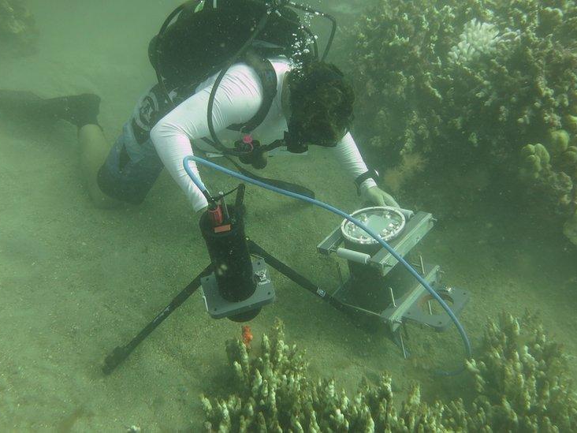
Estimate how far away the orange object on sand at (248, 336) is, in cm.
333.0
